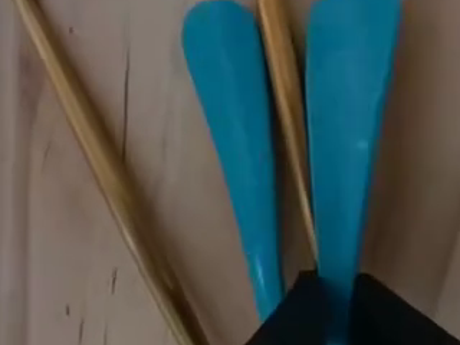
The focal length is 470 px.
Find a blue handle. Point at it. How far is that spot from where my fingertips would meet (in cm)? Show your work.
Where the fingertips would meet: at (345, 299), depth ≈ 11.0 cm
Blue handle: at (220, 39), depth ≈ 9.4 cm
Forward = object depth − fingertip depth = 9.4 − 11.0 = -1.6 cm
Right of the fingertips ≈ -2.6 cm
Down from the fingertips ≈ -5.5 cm
Distance = √(forward² + right² + down²) = √((-1.6)² + (-2.6)² + (-5.5)²) = 6.3 cm
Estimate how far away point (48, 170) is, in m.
0.116
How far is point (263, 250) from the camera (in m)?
0.099
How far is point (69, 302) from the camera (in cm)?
12.4
